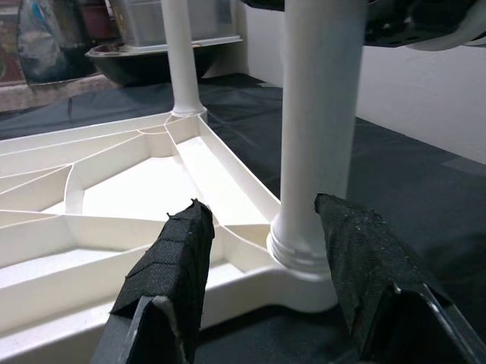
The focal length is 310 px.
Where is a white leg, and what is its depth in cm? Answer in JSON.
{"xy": [324, 29], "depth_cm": 13.7}
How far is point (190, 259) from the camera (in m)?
0.072
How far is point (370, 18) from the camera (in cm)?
14.1
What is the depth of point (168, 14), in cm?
43.1
